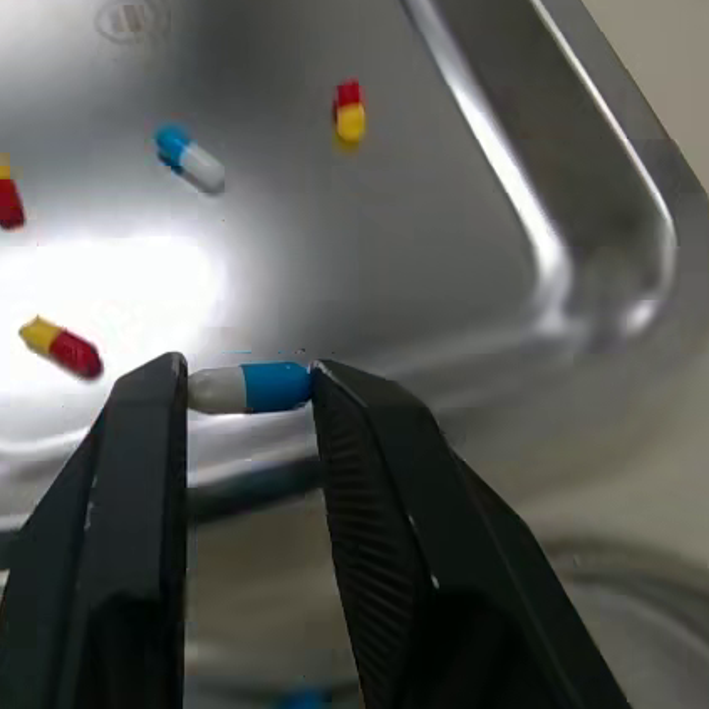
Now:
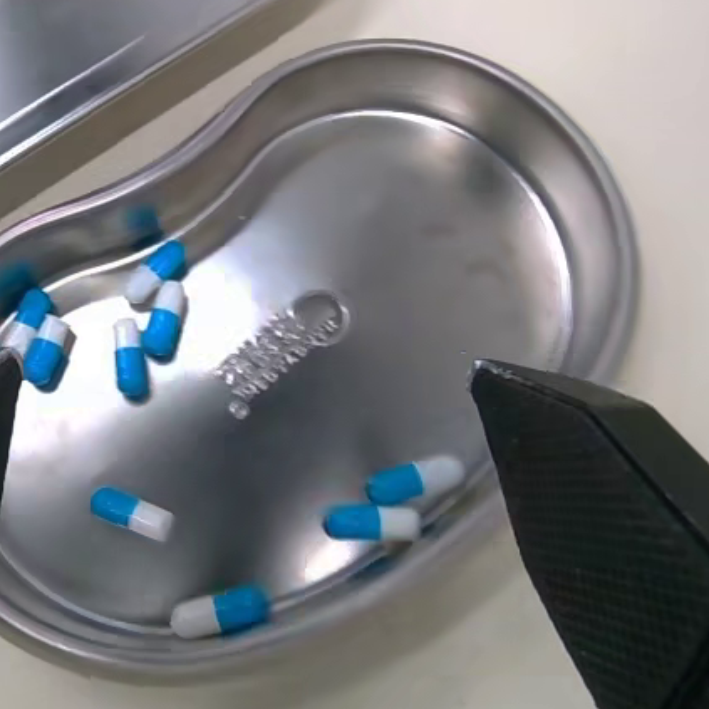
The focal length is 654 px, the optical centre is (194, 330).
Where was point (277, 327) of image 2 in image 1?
out of view
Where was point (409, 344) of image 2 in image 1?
out of view
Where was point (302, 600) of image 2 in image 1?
out of view
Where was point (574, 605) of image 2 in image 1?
on the gripper
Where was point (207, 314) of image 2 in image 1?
out of view
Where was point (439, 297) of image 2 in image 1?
out of view
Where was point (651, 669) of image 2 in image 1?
on the gripper
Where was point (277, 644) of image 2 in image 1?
out of view
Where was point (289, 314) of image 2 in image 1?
out of view
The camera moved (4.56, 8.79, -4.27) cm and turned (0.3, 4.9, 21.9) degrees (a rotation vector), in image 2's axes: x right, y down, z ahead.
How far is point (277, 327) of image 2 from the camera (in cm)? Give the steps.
Match in image 1: out of view, so can't triangulate
Depth: about 17.2 cm
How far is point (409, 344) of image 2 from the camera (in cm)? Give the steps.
Match in image 1: out of view, so can't triangulate
Depth: about 16.7 cm
